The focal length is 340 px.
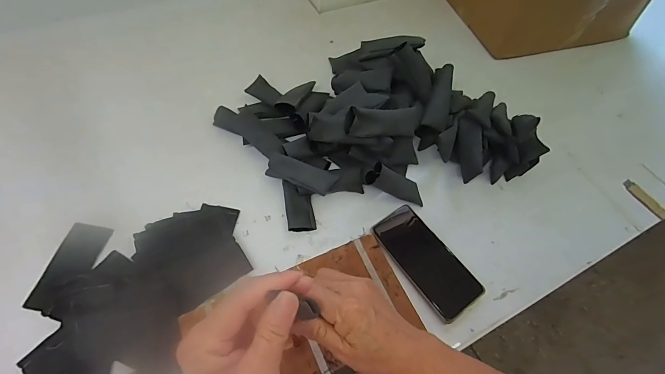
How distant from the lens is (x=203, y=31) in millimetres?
729

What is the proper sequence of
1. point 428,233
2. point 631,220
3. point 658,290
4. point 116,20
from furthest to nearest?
point 658,290 > point 116,20 > point 631,220 > point 428,233

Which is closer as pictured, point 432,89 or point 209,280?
point 209,280

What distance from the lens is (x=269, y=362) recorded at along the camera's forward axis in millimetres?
197

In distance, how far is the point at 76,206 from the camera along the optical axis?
1.609ft

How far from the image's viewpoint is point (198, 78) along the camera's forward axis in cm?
65.2

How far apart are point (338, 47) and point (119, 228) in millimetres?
527

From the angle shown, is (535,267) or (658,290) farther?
(658,290)

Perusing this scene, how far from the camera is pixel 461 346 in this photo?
0.43 m

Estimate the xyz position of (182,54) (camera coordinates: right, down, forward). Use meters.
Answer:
(-0.307, -0.271, 0.693)

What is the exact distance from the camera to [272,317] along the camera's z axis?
204 millimetres

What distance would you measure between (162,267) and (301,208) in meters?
0.20

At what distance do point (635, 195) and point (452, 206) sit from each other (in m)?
0.32

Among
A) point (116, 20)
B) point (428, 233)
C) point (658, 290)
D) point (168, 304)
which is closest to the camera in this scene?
point (168, 304)

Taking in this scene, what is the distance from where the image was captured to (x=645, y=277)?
132.2 centimetres

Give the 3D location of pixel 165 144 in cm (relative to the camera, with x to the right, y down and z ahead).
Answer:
(-27.7, -7.1, 56.0)

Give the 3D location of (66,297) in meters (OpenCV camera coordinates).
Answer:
(-0.322, 0.133, 0.409)

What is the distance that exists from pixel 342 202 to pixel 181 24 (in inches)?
21.53

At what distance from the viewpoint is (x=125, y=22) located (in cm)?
71.4

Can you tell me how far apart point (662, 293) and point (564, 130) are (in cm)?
118.7

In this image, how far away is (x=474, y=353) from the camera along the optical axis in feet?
3.71

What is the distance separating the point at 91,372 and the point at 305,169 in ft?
1.15

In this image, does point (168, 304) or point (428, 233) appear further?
point (428, 233)
